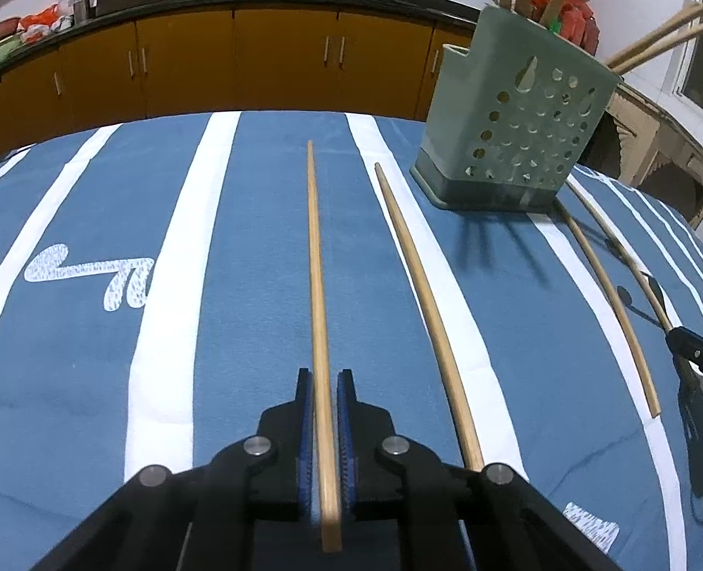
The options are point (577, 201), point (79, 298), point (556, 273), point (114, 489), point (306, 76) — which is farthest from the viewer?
point (306, 76)

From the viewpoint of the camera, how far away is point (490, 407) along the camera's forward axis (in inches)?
5.37

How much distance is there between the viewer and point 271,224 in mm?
193

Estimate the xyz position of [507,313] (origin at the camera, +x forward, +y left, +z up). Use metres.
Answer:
(0.176, -0.088, -0.015)

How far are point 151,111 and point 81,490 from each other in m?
1.49

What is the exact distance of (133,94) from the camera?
1009 mm

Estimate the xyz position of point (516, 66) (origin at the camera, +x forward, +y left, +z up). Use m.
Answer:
(0.150, -0.099, 0.128)

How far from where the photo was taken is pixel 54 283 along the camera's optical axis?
13.7 centimetres

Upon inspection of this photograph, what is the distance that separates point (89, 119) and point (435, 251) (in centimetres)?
160.2

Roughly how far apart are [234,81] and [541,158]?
1281 millimetres

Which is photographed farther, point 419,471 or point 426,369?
point 426,369

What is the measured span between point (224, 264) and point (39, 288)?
0.390 feet

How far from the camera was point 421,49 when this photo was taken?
1.11 m

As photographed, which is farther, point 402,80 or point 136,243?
point 402,80

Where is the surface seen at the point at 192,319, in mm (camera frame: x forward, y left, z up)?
(142, 72, -15)

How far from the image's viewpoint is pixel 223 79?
108.5 centimetres

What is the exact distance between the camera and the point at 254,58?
3.426ft

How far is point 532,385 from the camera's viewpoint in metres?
0.15

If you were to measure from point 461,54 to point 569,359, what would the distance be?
19.2cm

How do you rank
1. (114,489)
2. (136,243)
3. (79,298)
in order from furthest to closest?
(136,243), (79,298), (114,489)

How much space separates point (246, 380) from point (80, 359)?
0.270 feet

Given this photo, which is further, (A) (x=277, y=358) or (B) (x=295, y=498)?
(A) (x=277, y=358)

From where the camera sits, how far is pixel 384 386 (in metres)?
0.14
